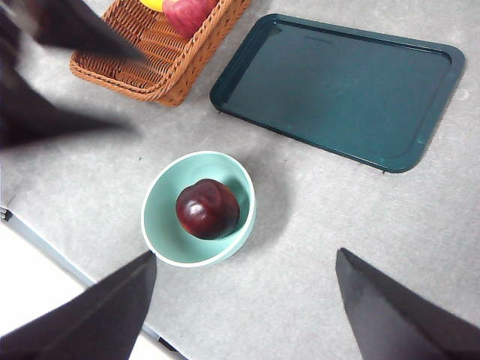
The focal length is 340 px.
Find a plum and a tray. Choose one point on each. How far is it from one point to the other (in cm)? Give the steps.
Plum: at (208, 209), depth: about 30.6 cm
Tray: at (337, 90), depth: about 39.7 cm
Gap in the image plane: about 19.3 cm
Depth gap = 39.7 - 30.6 = 9.1 cm
Total distance = sqrt(gap in the image plane^2 + depth gap^2) = sqrt(19.3^2 + 9.1^2) = 21.3 cm
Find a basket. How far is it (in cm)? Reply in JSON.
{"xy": [158, 59], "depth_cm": 50.7}
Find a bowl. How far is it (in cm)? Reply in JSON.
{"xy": [161, 225], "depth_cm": 33.9}
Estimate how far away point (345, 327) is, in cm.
29.8
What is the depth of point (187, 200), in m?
0.312
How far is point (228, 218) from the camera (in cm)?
32.1
